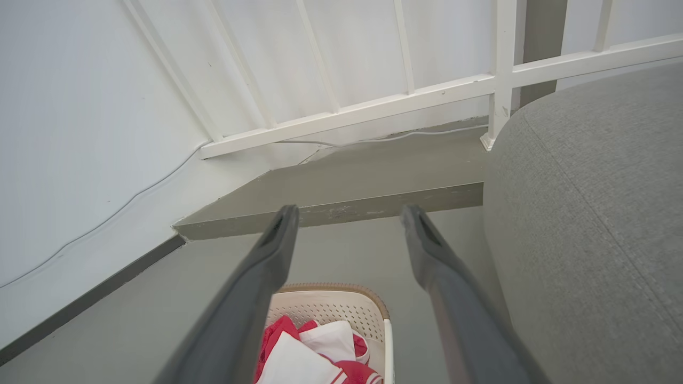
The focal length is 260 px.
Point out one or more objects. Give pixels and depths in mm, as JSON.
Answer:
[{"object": "basket", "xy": [341, 310], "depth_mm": 432}]

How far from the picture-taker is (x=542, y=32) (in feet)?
2.190

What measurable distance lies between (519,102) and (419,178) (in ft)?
1.141

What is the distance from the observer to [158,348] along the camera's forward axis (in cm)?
58.8

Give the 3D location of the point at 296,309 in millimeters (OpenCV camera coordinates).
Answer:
(-77, 203, 446)

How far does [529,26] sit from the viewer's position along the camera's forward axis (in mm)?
688

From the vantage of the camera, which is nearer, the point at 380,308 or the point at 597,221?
the point at 597,221

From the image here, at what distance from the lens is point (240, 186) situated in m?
0.933

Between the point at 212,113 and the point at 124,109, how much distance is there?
0.216 m

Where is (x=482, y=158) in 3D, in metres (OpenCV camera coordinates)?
(0.347, -0.082, 0.644)

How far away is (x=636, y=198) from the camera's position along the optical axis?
0.172m

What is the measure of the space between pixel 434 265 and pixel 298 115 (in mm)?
755

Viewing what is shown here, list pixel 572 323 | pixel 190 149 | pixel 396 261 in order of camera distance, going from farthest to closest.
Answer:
pixel 190 149, pixel 396 261, pixel 572 323

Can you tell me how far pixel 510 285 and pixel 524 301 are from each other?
1.61 inches

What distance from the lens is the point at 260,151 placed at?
927 millimetres

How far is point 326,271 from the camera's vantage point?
0.611 meters

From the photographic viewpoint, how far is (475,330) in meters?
0.061

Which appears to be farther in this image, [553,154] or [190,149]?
[190,149]
